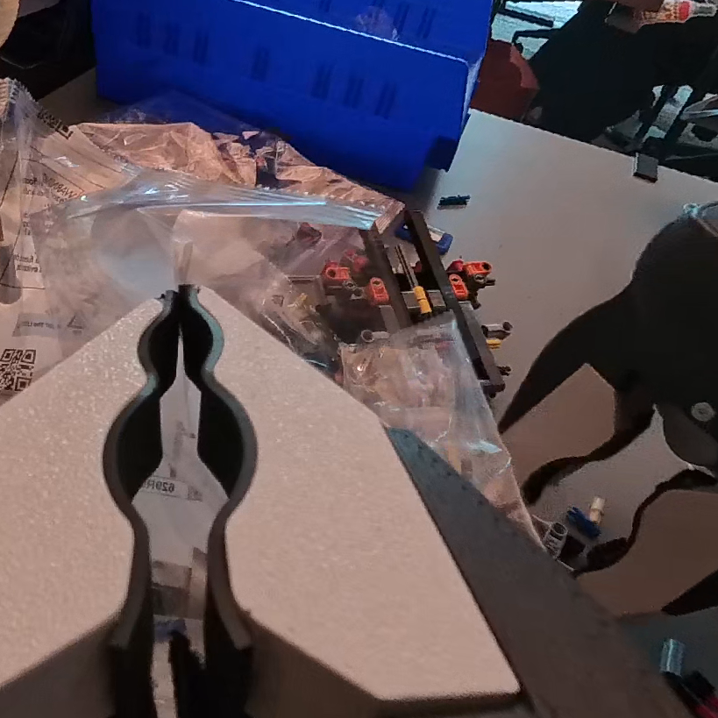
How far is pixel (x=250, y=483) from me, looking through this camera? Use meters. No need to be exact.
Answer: 0.09 m.
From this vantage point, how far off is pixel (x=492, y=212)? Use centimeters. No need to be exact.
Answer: 57 cm.
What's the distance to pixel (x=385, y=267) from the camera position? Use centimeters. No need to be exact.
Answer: 40 cm.
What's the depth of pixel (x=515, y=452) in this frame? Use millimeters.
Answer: 280 mm.
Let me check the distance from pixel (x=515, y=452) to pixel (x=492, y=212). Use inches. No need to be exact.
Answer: 13 in.
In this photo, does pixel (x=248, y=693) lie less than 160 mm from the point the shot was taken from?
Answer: Yes.
